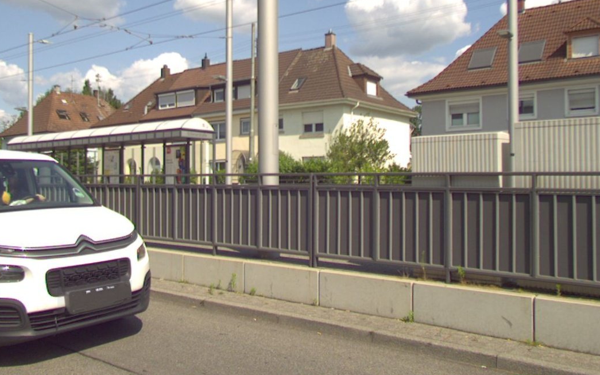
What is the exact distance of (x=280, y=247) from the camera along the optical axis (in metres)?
6.28

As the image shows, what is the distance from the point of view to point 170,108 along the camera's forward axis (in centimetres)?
4881

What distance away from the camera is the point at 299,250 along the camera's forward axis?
6.11m

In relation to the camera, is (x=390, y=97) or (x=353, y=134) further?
(x=390, y=97)

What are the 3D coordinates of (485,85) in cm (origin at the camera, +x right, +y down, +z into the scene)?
(930, -504, 3033)

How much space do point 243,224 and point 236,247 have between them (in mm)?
282

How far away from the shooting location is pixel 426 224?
540 centimetres

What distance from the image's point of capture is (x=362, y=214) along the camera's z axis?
578 cm

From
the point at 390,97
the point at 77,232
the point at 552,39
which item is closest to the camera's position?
the point at 77,232

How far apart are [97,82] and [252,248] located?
206 feet

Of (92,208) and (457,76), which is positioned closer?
(92,208)

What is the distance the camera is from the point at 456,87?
3131cm

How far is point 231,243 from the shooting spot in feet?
22.0

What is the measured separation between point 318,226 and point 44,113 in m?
59.0

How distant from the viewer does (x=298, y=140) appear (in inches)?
1478

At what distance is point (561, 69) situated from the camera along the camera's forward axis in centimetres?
2939

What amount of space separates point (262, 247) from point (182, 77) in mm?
45378

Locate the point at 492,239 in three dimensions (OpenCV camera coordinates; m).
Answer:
(1.60, 0.42, 5.09)

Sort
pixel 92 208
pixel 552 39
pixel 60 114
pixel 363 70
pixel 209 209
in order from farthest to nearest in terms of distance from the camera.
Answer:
pixel 60 114
pixel 363 70
pixel 552 39
pixel 209 209
pixel 92 208

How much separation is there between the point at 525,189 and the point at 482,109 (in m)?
27.5

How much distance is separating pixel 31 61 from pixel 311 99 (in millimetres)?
17153

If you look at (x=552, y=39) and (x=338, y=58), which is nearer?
(x=552, y=39)

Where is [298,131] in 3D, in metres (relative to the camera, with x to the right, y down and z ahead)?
(-0.19, -3.53, 37.58)
